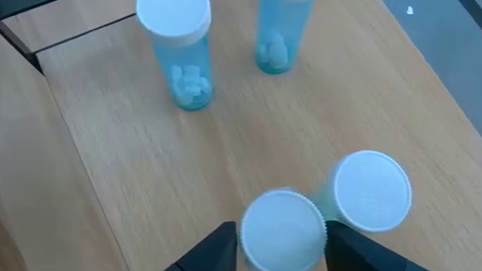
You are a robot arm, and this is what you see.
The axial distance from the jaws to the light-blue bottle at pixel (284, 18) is 0.071 m.
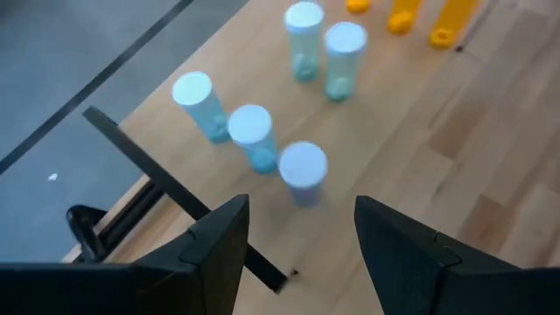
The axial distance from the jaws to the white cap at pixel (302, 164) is 0.054 m.
